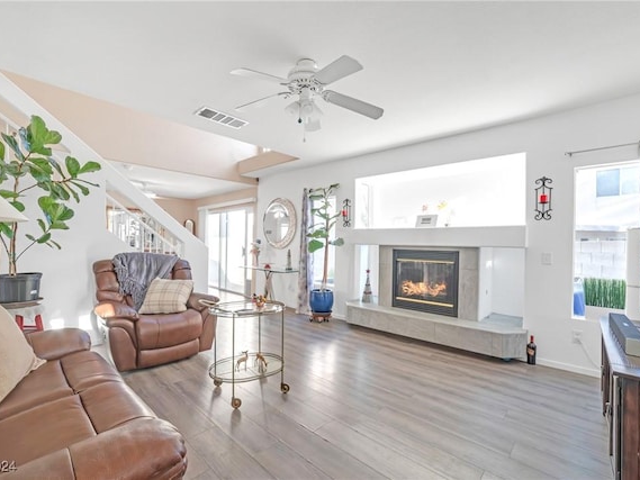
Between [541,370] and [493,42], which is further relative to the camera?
[541,370]

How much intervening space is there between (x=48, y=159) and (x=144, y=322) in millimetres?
1720

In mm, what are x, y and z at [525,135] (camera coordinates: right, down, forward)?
(2226, -1135, 3522)

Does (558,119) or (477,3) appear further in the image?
(558,119)

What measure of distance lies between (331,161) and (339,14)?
11.5 ft

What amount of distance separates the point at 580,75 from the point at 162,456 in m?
3.61

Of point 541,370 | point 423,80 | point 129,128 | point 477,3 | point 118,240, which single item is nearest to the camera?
point 477,3

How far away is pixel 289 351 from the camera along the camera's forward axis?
3.62m

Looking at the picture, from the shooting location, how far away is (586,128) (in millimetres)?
3177

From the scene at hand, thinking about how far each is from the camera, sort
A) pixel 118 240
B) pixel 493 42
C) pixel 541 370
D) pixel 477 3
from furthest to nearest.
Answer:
pixel 118 240, pixel 541 370, pixel 493 42, pixel 477 3

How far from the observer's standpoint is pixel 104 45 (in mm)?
2169

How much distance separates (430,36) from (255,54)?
46.9 inches

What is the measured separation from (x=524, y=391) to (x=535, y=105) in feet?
8.62

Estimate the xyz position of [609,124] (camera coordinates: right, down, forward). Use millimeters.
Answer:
(2703, -1086, 3062)

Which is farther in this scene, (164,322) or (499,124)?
(499,124)

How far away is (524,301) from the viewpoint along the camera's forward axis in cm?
352

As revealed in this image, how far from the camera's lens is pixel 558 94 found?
9.56 ft

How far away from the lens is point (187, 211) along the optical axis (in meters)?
9.35

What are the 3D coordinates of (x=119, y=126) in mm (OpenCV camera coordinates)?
(-3159, -1789, 4960)

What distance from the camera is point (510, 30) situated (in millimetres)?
2035

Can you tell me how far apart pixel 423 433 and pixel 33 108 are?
15.9 ft

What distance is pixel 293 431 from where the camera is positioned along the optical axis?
6.90ft

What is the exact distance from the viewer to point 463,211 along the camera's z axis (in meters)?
4.40
